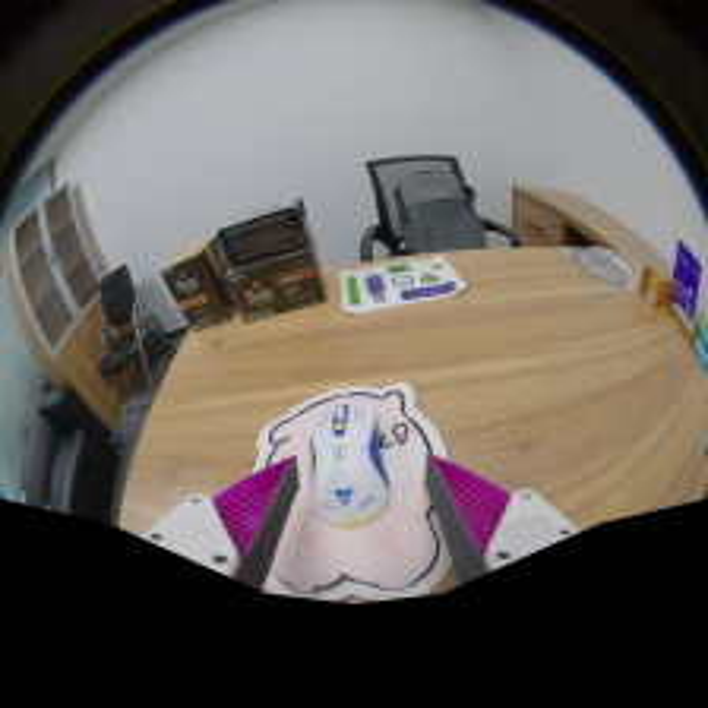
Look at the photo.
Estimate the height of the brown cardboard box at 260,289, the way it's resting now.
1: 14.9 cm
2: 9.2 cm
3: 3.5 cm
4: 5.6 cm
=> 2
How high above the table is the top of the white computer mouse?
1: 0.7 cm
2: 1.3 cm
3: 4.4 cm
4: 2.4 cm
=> 3
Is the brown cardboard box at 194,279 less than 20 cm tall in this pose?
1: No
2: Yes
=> 2
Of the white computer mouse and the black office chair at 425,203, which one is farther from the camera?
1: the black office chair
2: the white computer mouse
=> 1
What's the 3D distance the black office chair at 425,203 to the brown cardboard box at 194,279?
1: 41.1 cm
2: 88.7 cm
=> 2
